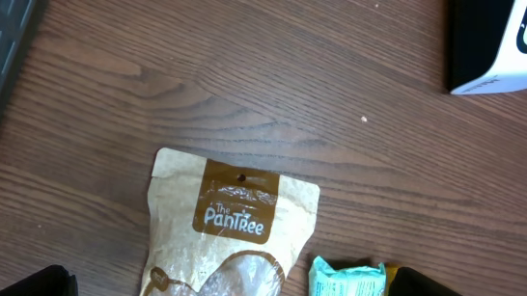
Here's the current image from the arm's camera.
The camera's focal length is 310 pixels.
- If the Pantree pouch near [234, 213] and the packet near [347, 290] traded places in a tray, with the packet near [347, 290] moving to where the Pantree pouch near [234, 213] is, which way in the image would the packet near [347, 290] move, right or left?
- Left.
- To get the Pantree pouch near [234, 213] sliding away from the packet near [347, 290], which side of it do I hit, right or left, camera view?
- Right.
